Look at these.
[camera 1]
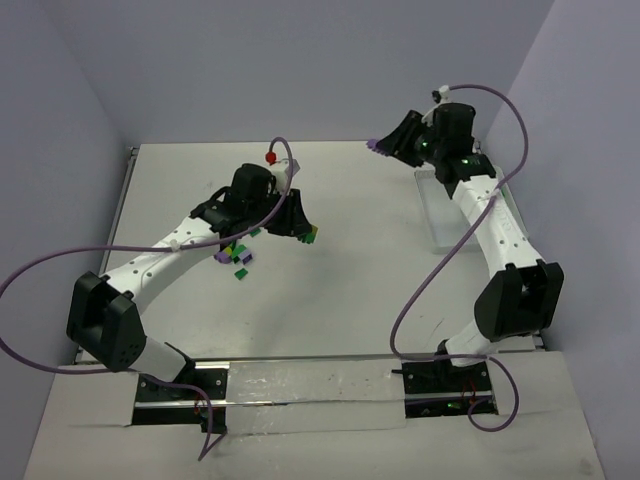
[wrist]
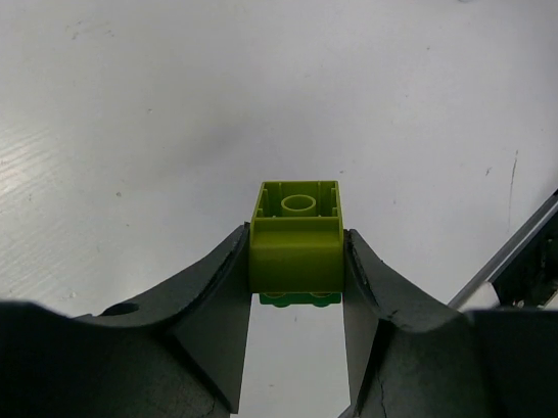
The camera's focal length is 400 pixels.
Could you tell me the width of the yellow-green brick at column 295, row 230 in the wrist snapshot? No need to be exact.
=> Roughly 3 cm.
